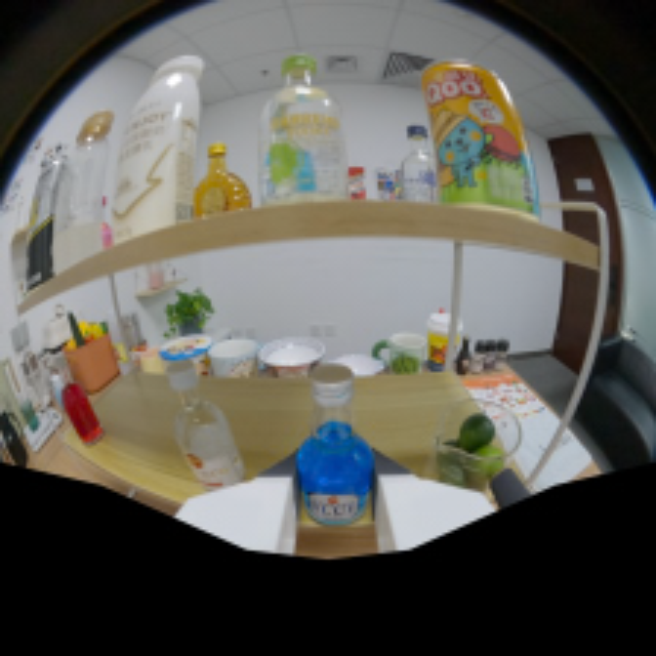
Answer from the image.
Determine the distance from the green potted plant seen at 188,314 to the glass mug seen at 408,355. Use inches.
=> Close to 47.0 in.
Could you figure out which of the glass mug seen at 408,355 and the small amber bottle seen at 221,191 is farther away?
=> My answer is the glass mug.
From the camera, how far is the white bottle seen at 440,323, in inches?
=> 21.6 in from the camera.
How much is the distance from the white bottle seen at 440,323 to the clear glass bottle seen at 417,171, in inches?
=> I get 17.4 in.
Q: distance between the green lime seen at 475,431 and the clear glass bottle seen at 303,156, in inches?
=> Approximately 6.9 in.
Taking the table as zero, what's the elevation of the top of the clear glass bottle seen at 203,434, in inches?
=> Its top is 3.8 in up.
